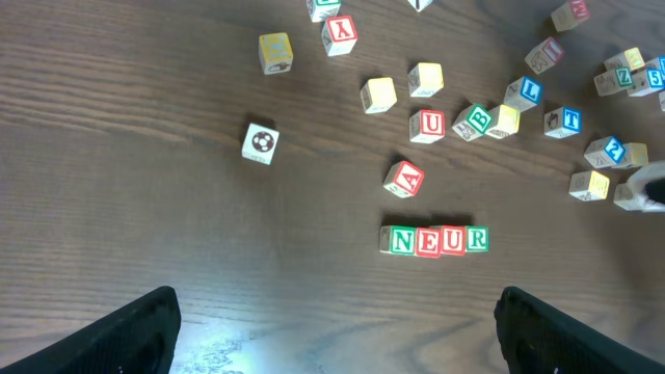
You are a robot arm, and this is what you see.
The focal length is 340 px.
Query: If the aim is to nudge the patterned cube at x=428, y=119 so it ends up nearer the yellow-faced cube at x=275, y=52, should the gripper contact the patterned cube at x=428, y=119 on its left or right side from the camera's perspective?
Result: Right
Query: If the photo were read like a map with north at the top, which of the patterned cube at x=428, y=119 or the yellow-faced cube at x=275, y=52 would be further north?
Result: The yellow-faced cube
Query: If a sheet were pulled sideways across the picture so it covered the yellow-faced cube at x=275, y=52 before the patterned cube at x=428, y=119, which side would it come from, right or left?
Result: Left
